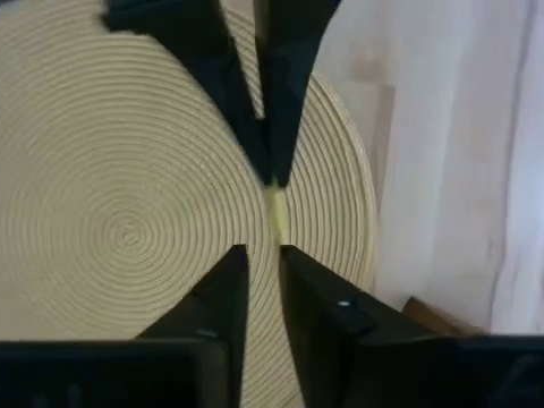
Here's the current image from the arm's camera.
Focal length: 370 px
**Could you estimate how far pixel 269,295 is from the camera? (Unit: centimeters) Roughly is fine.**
28 centimeters

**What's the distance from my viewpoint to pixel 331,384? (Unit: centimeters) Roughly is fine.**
7 centimeters

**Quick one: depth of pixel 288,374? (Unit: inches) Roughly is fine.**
11 inches

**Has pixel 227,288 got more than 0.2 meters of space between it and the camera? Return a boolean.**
False

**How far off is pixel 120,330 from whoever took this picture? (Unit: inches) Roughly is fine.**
11 inches

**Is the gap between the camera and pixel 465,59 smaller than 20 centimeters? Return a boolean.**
False

